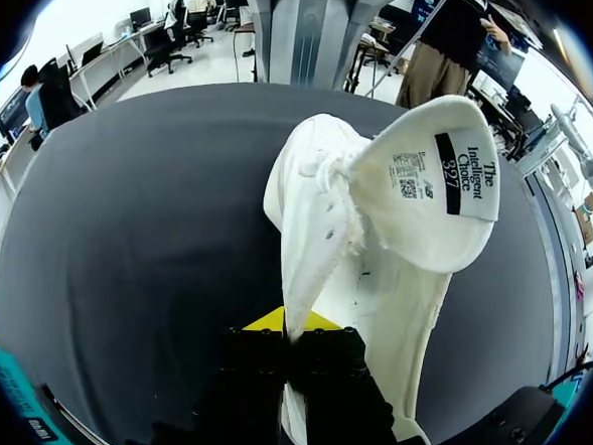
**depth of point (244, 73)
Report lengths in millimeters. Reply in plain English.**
From the lens, point (244, 73) is about 1866 millimeters away.

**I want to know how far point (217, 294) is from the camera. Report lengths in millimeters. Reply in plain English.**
From where the picture was taken, point (217, 294) is about 170 millimeters away.

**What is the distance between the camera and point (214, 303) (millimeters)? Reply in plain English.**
Point (214, 303) lies at roughly 166 millimeters from the camera.

